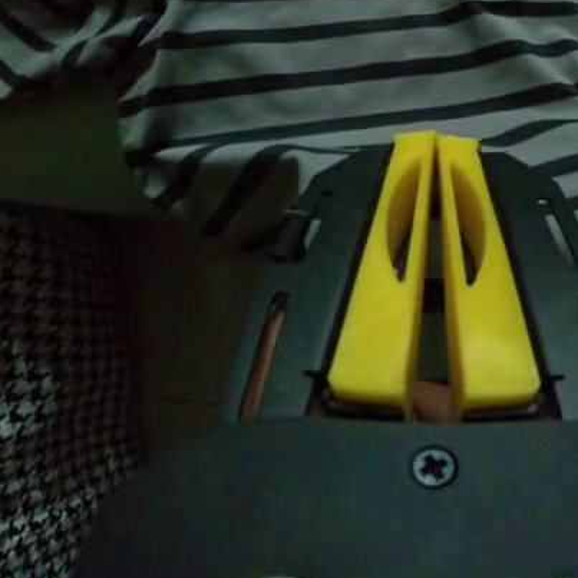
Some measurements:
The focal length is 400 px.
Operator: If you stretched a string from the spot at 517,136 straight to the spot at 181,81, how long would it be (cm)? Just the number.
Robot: 26.7
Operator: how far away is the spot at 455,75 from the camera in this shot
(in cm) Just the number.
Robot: 25.7
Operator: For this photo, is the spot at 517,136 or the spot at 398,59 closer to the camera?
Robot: spot at 517,136
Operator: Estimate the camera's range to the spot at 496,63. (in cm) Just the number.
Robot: 24.0
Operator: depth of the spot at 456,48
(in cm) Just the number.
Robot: 25.2
